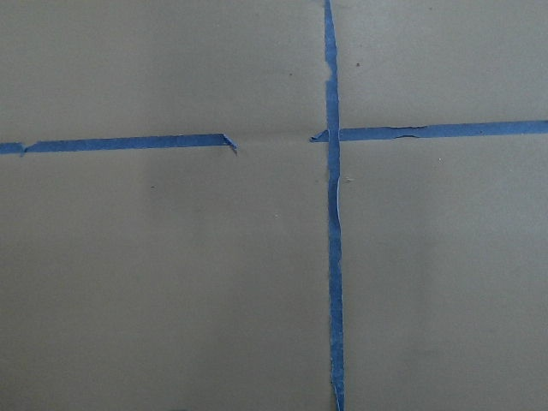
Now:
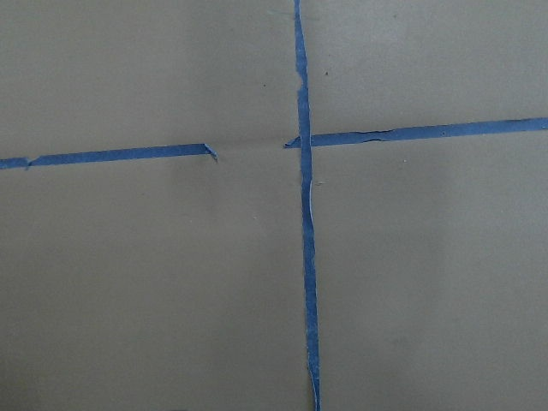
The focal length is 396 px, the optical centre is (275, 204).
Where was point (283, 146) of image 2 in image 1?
[309, 140]
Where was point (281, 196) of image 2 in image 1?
[305, 193]
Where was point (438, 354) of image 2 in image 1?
[474, 367]
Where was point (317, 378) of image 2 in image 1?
[341, 393]
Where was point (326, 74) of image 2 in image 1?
[357, 65]
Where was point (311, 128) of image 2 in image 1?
[340, 122]
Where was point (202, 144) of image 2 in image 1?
[221, 134]
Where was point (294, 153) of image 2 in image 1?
[321, 148]
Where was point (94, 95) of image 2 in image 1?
[102, 78]
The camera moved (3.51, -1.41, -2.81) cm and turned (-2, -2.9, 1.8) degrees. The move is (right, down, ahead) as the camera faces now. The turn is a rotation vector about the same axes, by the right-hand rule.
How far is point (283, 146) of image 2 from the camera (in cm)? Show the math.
Match in image 1: (309, 140)
Lens distortion: small
With the camera's turn undone = (309, 140) rotated by (2, 2.9, -1.8) degrees = (327, 124)
Parallax in x = 327 − 283 = 44 px
Pixels from centre = 327 − 275 = 52 px
Depth = (focal length × move right − pixels from centre × move ahead) ÷ parallax = (396 × 3.51 − 52 × (-2.81)) ÷ 44 = (1389.96 − (-146.12)) ÷ 44 = 1536.08 ÷ 44 = 34.9 cm
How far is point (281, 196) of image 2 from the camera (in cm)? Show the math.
Match in image 1: (305, 193)
Lens distortion: small
With the camera's turn undone = (305, 193) rotated by (2, 2.9, -1.8) degrees = (325, 178)
Parallax in x = 325 − 281 = 44 px
Pixels from centre = 325 − 275 = 50 px
Depth = (focal length × move right − pixels from centre × move ahead) ÷ parallax = (396 × 3.51 − 50 × (-2.81)) ÷ 44 = (1389.96 − (-140.5)) ÷ 44 = 1530.46 ÷ 44 = 34.8 cm
